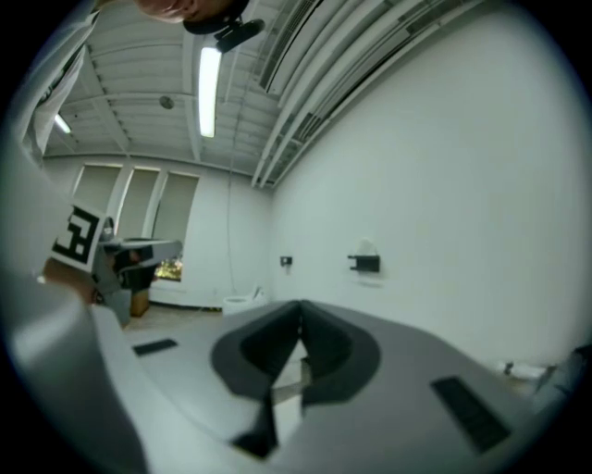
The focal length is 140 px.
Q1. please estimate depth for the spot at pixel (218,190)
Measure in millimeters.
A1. 2442 mm

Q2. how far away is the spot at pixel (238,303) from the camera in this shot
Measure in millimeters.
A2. 1682 mm

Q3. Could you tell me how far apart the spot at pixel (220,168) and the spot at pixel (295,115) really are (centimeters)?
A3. 202.6 cm

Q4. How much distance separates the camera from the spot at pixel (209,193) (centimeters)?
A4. 234.7 cm

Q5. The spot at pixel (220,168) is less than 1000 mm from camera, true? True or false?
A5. False

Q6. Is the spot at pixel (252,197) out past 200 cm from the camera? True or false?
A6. True

